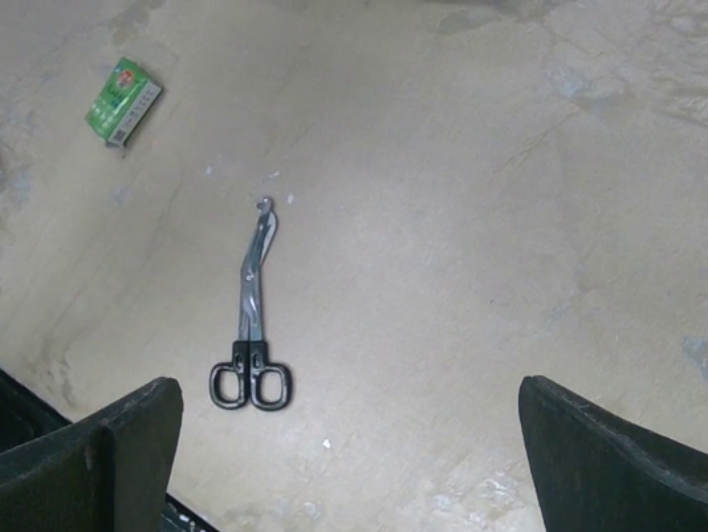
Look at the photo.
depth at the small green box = 42 cm
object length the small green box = 6 cm
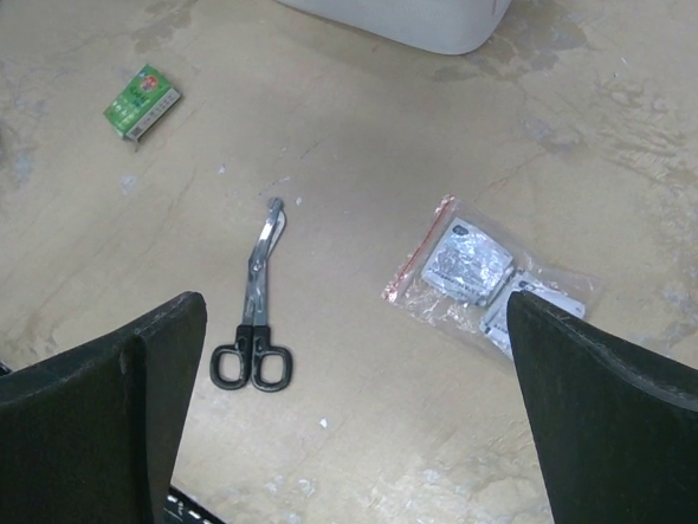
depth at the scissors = 38 cm
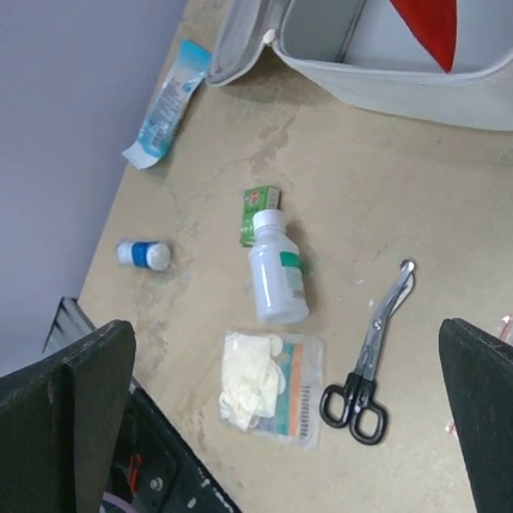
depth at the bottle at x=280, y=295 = 44 cm
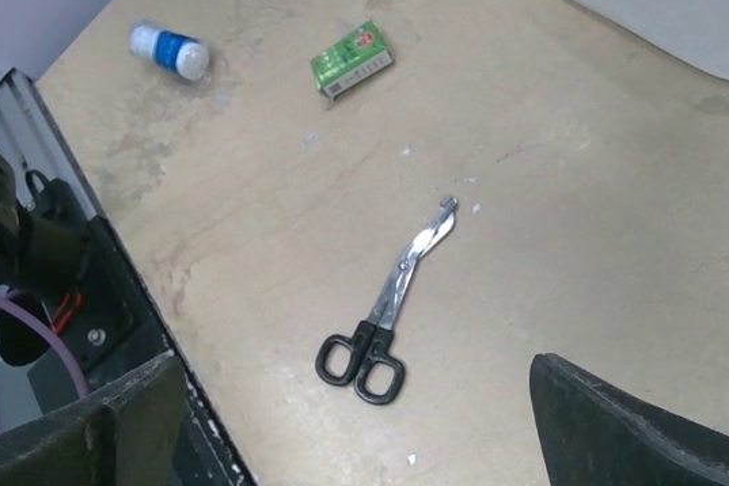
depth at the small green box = 44 cm
